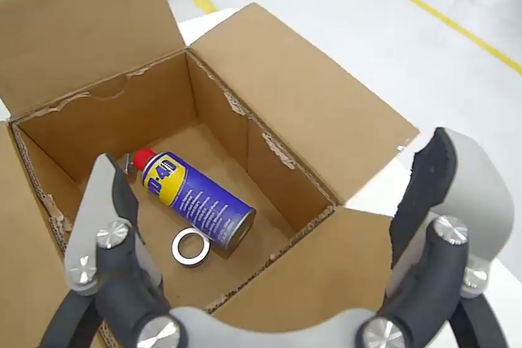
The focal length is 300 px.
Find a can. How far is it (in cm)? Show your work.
Location: (200, 202)
Edges: (177, 213), (204, 174)
Size in pixels = √((204 - 177)² + (213 - 174)²) = 47 px
Actual size ≈ 6.3 cm
Distance = focal length × actual size / size in pixels = 300 × 6.3 / 47 = 40.2 cm
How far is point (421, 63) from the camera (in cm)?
172.3
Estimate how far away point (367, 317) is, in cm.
6.1
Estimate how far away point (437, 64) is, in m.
1.739
